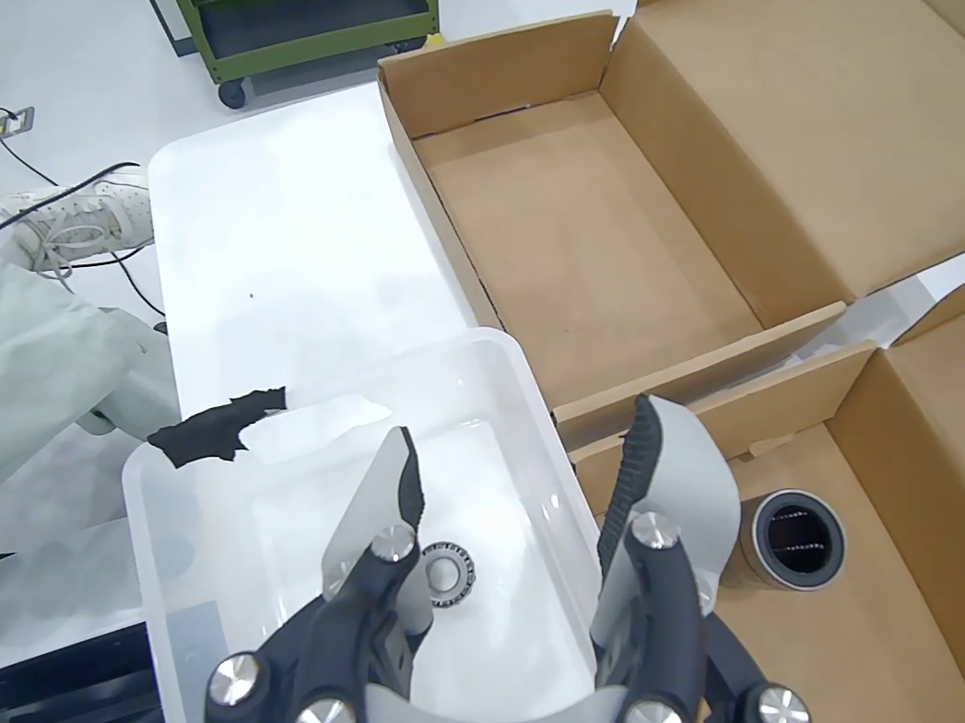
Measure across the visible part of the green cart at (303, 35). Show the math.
True size ≈ 59.8 cm
Edge pixels: (192, 35), (427, 35)
Size in the image = 427 − 192 = 235 px
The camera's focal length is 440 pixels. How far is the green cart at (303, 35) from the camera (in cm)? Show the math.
Distance = focal length × true size ÷ size in the image = 440 × 59.8 ÷ 235 = 112.0 cm
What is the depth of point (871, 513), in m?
0.284
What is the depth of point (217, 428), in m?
0.198
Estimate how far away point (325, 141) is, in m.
0.387
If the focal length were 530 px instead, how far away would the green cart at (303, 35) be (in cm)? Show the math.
Distance = focal length × true size ÷ size in the image = 530 × 59.8 ÷ 235 = 134.9 cm
